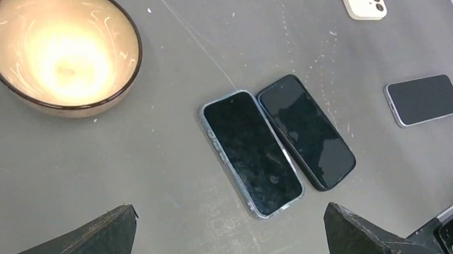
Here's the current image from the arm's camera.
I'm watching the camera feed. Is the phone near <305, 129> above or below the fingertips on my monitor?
Above.

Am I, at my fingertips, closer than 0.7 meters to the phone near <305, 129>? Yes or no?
Yes.

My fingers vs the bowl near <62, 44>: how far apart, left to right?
0.171 meters to the left.

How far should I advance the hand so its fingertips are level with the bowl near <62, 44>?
About 0.230 meters.

